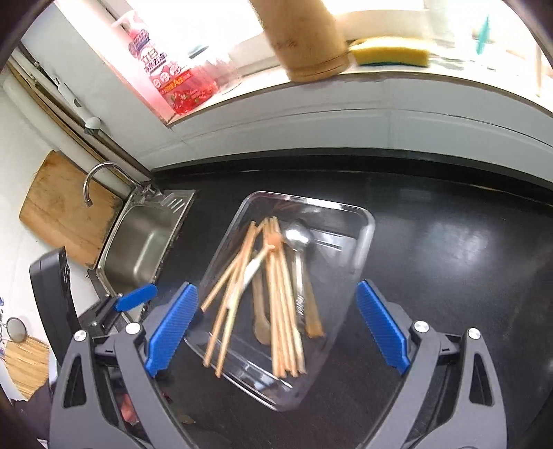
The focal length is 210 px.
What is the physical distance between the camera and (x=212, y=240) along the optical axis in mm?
404

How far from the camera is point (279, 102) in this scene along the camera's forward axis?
279 millimetres

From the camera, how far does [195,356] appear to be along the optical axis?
0.297 metres

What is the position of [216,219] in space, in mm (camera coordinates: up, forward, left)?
(15, 427, 126)

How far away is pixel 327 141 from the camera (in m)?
0.321

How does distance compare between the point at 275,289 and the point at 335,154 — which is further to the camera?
the point at 335,154

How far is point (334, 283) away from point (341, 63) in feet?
0.936

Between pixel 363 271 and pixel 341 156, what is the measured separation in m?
0.185

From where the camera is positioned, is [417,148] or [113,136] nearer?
[417,148]

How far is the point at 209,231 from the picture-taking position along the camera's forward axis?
420 millimetres

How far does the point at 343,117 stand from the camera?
266mm

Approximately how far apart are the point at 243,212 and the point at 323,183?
14.4 centimetres

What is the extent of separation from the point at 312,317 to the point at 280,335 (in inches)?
1.89

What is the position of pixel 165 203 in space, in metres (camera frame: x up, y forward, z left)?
(0.069, 0.552, 0.324)

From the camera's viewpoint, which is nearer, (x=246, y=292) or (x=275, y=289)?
(x=275, y=289)

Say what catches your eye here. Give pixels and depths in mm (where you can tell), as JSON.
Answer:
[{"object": "red detergent bottle", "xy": [169, 76], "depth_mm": 284}, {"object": "wooden cutting board", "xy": [65, 210]}, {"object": "clear glass tray", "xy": [363, 227]}, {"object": "steel sink", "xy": [138, 241], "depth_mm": 740}, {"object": "bamboo holder", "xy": [304, 41]}, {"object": "yellow sponge", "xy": [390, 51]}]

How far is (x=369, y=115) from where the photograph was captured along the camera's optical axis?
0.244 metres

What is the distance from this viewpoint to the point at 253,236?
1.106ft
